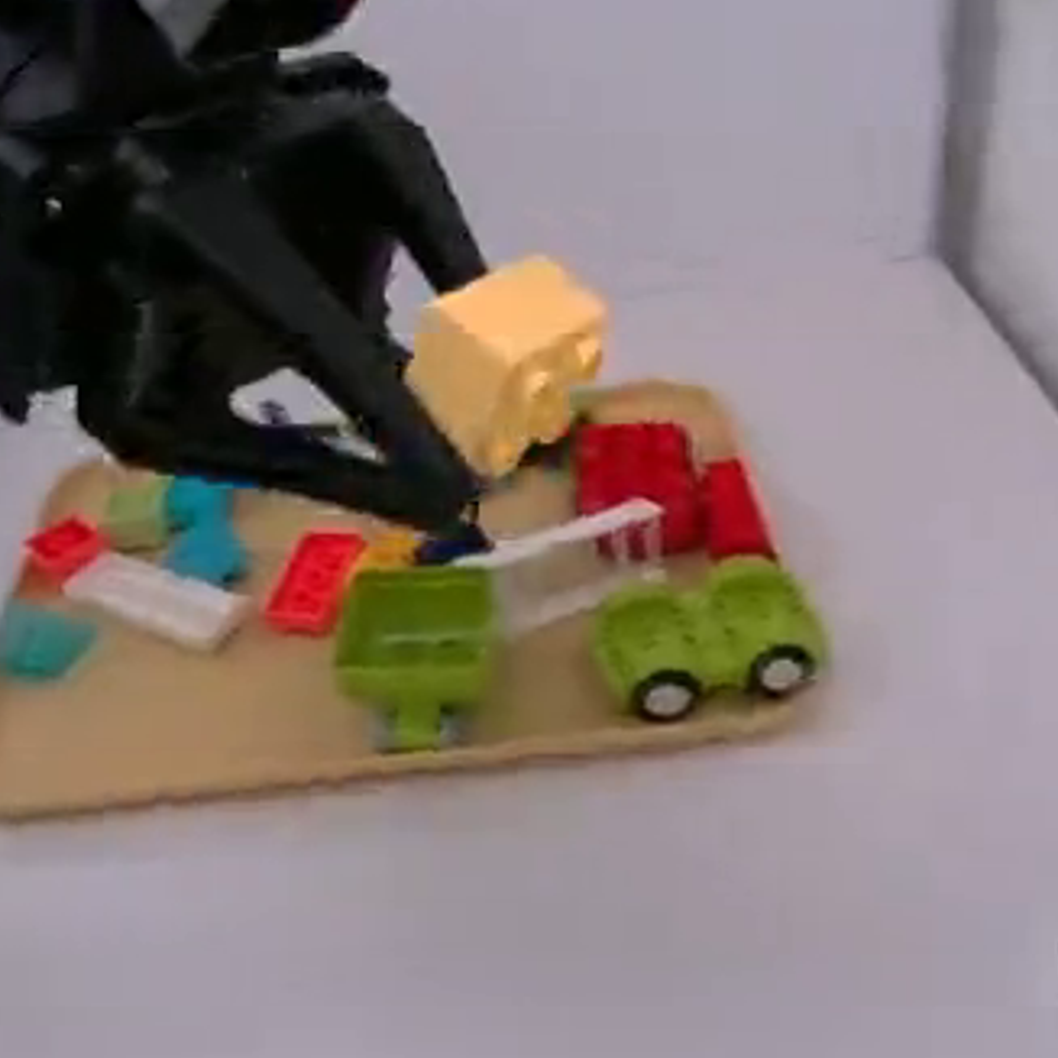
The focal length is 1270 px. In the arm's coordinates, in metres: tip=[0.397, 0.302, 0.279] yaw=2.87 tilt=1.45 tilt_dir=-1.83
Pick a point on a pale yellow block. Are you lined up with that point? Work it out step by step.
Pale yellow block: pixel (506, 347)
Where the gripper would land if lowered straight down: below the picture
Error right in the picture ≈ 0.002 m
Error up in the picture ≈ 0.146 m
Picture right, in the arm's axes = (cos(yaw), sin(yaw)) = (cos(2.87), sin(2.87)) = (-0.963, 0.268)
Picture up, in the arm's axes = (-sin(yaw), cos(yaw)) = (-0.268, -0.963)
Move = error right × picture right + error up × picture up = 0.002 × (-0.963, 0.268) + 0.146 × (-0.268, -0.963) = (-0.041, -0.140) m
Goal = tip + move = (0.397, 0.302) + (-0.041, -0.140) = (0.356, 0.162) m
Length of the move = √((-0.041)² + (-0.140)²) = 0.146 m
Lined up (within 0.02 m)? 0.146 ≥ 0.02, so no
